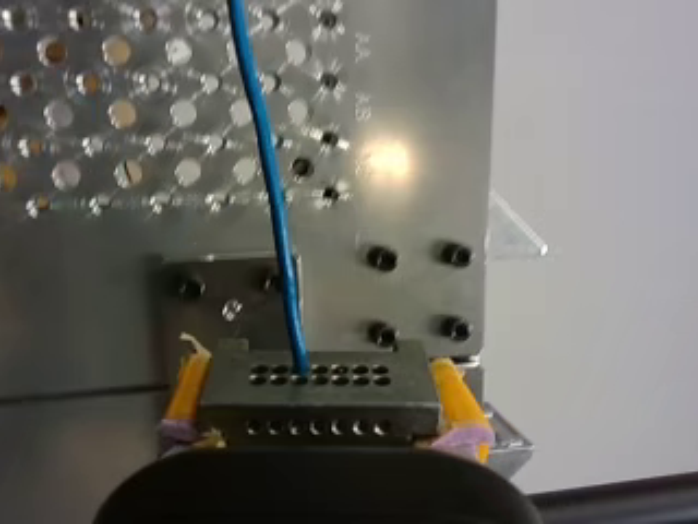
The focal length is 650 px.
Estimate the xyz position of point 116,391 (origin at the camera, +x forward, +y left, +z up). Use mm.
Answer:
(234, 84, -47)

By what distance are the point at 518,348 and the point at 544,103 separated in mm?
108

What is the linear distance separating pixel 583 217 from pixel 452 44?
4.18 inches

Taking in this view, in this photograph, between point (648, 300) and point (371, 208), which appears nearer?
point (371, 208)

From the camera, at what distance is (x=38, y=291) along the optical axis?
22.1cm

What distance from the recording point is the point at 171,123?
0.221 metres

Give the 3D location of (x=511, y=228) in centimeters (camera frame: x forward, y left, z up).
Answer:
(27.9, -6.8, 1.4)

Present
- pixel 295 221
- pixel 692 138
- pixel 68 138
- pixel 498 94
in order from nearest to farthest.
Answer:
1. pixel 68 138
2. pixel 295 221
3. pixel 498 94
4. pixel 692 138

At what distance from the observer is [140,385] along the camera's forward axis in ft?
0.772

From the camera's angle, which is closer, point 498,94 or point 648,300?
point 498,94

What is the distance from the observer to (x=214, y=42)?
21.9cm

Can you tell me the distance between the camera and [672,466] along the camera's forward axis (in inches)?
13.75

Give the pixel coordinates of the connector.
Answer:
(321, 391)

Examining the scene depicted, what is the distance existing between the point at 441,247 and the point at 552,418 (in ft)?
0.402

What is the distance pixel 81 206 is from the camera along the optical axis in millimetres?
219

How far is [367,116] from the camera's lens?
23.6cm

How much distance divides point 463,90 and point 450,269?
6.6 cm

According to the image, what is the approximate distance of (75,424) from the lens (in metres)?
0.233

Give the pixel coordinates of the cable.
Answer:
(273,186)
